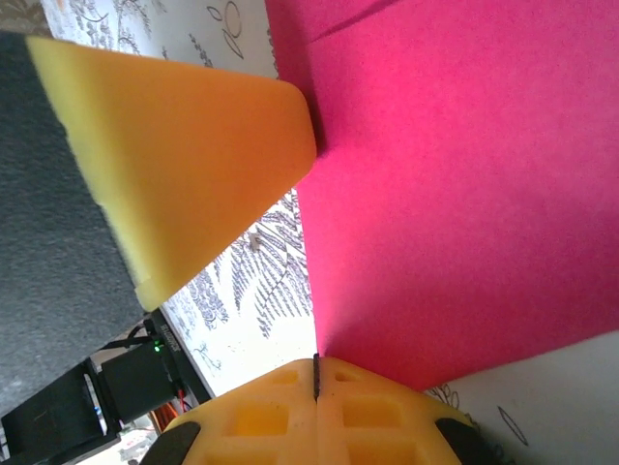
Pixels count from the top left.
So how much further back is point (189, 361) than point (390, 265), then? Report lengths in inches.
By about 10.7 in.

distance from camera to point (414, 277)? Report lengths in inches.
2.5 in.

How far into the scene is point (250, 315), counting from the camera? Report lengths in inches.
Approximately 5.7 in.

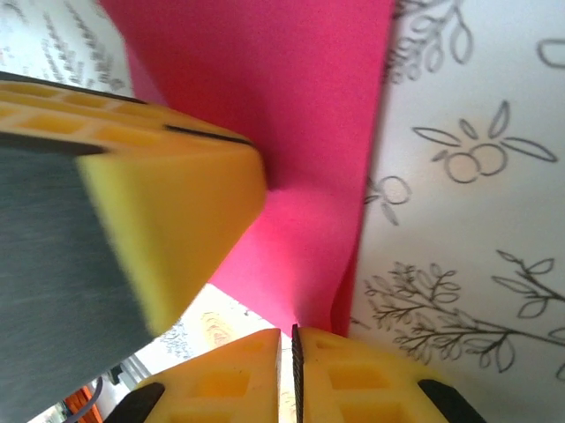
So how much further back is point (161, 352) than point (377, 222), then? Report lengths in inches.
By about 5.8 in.

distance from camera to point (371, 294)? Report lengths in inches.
3.1 in.

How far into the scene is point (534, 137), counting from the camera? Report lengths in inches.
Approximately 1.8 in.

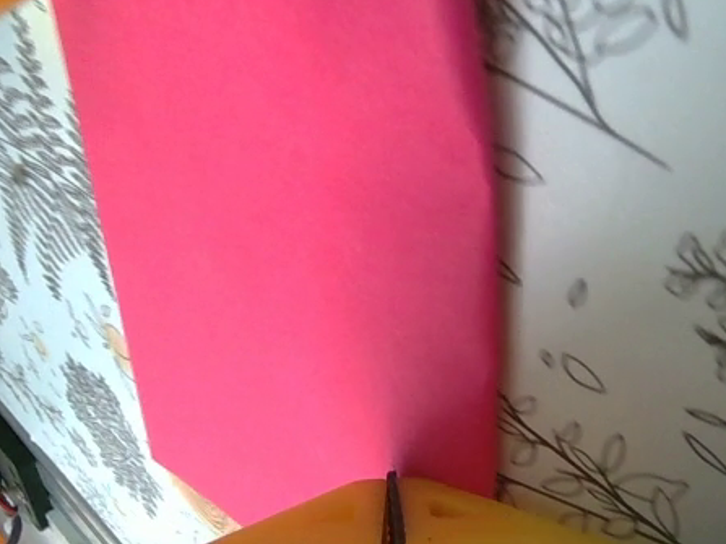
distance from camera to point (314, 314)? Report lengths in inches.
3.7 in.

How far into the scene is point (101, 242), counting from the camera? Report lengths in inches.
Approximately 5.8 in.

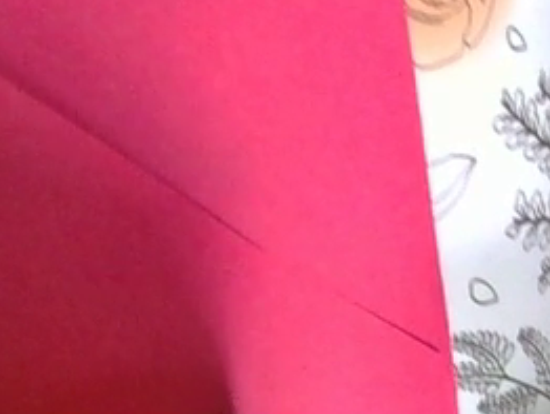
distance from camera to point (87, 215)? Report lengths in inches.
3.1 in.

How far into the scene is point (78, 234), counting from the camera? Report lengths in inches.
Approximately 3.1 in.

